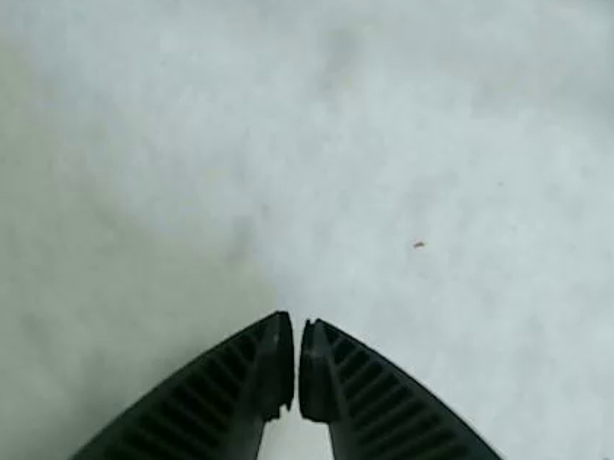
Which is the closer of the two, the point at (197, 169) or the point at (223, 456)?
the point at (223, 456)

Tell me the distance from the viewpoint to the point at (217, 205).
roughly 16.7 centimeters

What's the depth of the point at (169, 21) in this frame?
roughly 17.3 centimeters

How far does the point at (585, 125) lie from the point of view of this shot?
roughly 18.6 centimeters

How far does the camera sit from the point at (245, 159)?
roughly 17.0 centimeters

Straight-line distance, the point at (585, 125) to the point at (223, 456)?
roughly 14.3 centimeters

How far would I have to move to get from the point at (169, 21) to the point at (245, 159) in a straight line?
roughly 4.0 centimeters

